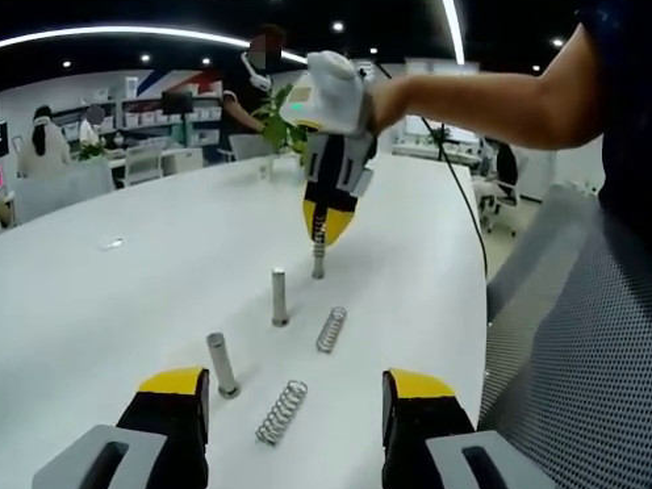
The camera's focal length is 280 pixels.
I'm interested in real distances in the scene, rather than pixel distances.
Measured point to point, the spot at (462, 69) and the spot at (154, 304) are 5430 millimeters apart.
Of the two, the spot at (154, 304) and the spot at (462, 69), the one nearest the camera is the spot at (154, 304).
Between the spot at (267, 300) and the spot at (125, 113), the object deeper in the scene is the spot at (125, 113).
